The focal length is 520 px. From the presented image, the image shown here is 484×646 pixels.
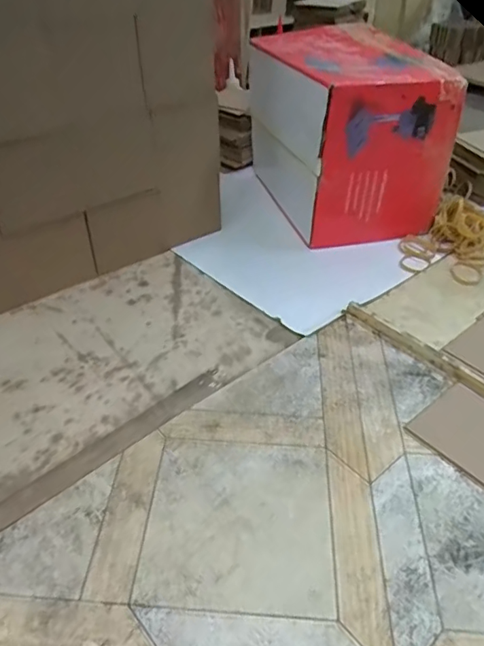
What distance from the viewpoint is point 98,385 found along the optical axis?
593 millimetres

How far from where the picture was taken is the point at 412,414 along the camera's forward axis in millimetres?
558

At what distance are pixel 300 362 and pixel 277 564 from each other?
247 millimetres

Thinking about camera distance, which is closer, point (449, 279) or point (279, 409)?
point (279, 409)

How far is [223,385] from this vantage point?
0.591 meters

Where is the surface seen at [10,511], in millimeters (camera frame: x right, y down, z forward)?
(-206, 167, 461)

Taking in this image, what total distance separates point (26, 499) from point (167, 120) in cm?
51.3

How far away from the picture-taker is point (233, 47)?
1.209 m

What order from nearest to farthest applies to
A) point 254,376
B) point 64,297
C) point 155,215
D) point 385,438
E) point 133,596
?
point 133,596 < point 385,438 < point 254,376 < point 64,297 < point 155,215

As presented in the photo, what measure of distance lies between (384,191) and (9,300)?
0.583 metres

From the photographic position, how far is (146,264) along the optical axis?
0.799 meters

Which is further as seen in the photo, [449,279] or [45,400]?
[449,279]

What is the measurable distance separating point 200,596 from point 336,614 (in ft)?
0.346

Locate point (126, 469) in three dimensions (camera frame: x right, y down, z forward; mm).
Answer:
(-111, 141, 497)

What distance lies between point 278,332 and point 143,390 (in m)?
0.192

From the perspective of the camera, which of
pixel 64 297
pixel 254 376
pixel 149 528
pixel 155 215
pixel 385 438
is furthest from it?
pixel 155 215

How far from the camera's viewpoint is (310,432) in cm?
53.5

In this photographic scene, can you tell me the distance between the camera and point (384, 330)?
25.95 inches

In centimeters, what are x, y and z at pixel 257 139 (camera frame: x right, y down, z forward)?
(3.1, -35.9, 101.5)

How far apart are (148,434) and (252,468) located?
11.5cm

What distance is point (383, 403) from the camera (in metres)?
0.563

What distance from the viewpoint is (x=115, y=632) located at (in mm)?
384

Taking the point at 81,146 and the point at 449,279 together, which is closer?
the point at 81,146
